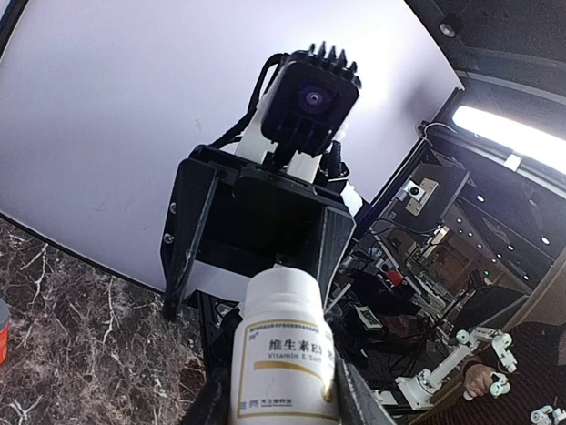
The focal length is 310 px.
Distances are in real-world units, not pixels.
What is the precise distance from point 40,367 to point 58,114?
0.493m

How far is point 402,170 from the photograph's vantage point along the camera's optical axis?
0.821m

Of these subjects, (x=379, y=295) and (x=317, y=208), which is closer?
(x=317, y=208)

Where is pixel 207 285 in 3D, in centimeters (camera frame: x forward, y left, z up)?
(82.9, 20.9, -20.1)

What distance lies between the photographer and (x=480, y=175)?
630mm

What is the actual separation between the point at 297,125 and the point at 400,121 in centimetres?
71.4

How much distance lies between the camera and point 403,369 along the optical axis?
2955 millimetres

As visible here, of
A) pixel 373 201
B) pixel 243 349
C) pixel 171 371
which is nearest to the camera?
pixel 243 349

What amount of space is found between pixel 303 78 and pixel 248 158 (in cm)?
8.3

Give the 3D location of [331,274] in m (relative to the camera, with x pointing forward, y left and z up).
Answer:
(0.151, -0.024, -0.030)

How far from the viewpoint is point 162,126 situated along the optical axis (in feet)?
1.989

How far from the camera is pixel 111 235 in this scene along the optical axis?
0.678 meters

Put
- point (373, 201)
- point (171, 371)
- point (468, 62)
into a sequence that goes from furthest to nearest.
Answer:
point (468, 62)
point (373, 201)
point (171, 371)

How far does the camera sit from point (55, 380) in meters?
0.343

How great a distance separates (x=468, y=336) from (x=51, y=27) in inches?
58.36

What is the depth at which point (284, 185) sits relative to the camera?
0.177m

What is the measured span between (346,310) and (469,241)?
3.346 m

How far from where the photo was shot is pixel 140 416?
1.315 feet

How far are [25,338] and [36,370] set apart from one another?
64 millimetres

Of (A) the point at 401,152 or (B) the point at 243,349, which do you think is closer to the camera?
(B) the point at 243,349

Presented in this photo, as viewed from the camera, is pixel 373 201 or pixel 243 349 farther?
pixel 373 201

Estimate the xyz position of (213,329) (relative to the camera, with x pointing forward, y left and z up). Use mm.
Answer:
(715, 170, -287)

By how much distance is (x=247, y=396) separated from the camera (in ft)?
0.240
